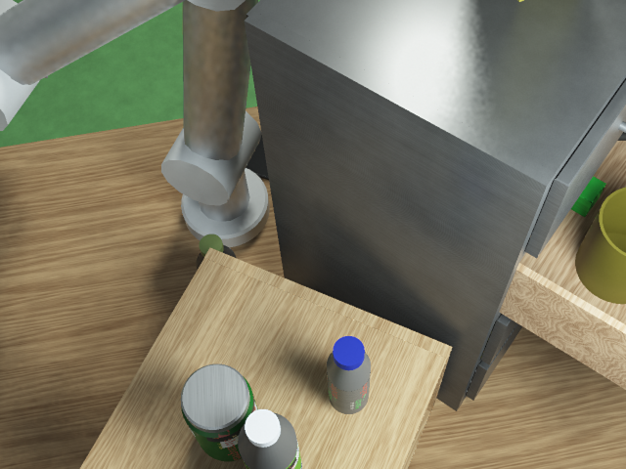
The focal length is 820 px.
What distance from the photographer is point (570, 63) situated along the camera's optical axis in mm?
651

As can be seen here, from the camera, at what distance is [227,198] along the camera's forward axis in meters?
1.09

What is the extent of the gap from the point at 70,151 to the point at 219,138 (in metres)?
0.41

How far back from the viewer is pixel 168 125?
1.34 metres

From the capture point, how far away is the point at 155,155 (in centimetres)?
130.9

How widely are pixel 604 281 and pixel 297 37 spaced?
397 mm

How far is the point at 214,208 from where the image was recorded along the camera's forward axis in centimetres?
117.3

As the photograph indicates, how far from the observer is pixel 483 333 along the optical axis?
85.4cm

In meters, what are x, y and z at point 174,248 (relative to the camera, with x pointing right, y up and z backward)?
(-0.208, -0.021, -1.226)

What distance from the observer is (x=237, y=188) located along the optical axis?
1149 mm

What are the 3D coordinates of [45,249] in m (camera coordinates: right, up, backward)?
(-0.404, -0.023, -1.233)

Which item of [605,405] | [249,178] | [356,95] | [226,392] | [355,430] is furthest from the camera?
[249,178]

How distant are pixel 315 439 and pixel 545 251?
1.038 feet

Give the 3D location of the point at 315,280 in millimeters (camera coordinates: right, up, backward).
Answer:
(3, -60, -1052)

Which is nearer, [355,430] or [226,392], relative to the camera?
[226,392]

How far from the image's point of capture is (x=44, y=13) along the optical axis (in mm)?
808

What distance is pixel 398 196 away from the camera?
2.453ft

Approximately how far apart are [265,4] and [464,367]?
0.49 meters

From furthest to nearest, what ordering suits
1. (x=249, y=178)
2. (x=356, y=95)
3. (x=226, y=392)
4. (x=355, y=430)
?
(x=249, y=178) > (x=355, y=430) > (x=226, y=392) > (x=356, y=95)

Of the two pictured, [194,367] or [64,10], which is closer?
[64,10]

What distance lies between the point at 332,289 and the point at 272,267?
0.617 feet

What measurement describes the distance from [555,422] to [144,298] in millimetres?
596

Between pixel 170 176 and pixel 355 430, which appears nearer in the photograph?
pixel 355 430
